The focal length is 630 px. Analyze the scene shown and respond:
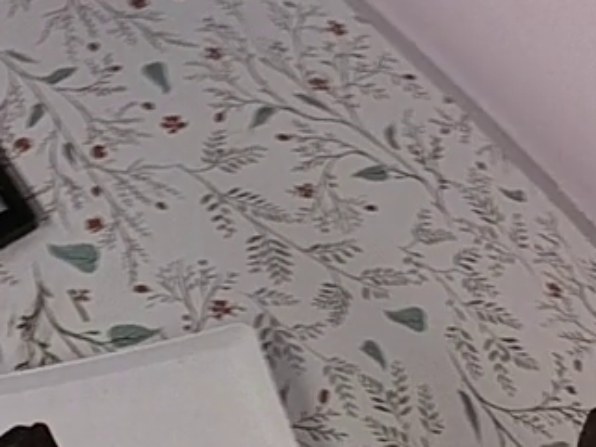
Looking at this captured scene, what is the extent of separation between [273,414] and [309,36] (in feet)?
1.074

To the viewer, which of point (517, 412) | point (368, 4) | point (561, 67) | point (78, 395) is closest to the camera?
point (78, 395)

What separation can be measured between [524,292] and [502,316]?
34mm

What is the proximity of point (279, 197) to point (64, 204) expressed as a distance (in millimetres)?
150

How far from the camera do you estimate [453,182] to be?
0.508m

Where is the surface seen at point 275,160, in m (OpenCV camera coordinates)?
(-0.016, -0.046, 0.463)

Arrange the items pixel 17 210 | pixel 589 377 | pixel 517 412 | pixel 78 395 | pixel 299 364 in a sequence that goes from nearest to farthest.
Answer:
pixel 78 395, pixel 17 210, pixel 299 364, pixel 517 412, pixel 589 377

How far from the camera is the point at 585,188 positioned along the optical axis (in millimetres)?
552

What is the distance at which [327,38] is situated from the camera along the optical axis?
544 millimetres

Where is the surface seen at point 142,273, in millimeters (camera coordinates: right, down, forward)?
(-97, 32, 389)

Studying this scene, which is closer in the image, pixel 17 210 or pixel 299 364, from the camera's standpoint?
pixel 17 210

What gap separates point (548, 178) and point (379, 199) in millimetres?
199

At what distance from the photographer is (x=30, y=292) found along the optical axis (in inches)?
14.15

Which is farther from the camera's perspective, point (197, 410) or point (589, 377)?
point (589, 377)

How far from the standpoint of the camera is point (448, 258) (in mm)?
470

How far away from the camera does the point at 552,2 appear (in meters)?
0.476

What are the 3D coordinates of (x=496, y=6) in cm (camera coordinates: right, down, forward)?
(17.6, -18.8, 51.5)

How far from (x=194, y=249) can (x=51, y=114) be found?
141mm

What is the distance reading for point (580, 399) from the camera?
1.463ft

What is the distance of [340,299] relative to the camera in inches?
16.76

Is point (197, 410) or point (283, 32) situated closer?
point (197, 410)

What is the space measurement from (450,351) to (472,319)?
3.3 centimetres

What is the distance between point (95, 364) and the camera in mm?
330
